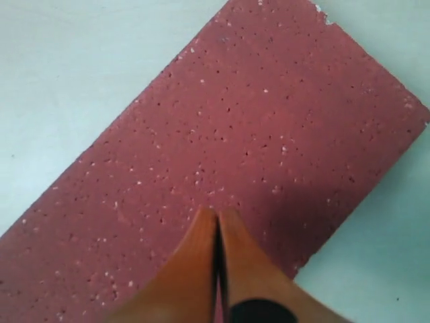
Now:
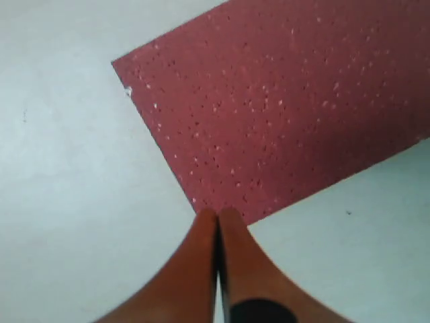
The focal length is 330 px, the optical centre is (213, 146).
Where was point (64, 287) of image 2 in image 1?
out of view
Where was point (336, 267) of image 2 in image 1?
out of view
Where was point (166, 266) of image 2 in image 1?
on the gripper
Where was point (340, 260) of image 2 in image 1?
out of view
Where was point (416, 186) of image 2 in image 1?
out of view
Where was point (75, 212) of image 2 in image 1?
out of view
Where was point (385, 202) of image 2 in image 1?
out of view
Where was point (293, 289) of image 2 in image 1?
on the gripper
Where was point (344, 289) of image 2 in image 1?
out of view
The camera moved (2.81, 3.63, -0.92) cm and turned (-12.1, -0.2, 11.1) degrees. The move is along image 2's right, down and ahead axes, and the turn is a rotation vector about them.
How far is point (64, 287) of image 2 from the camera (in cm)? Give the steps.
In image 1: out of view, so can't triangulate
Depth by eye ≈ 25.4 cm
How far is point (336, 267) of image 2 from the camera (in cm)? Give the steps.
In image 1: out of view, so can't triangulate
Depth by eye ≈ 25.7 cm
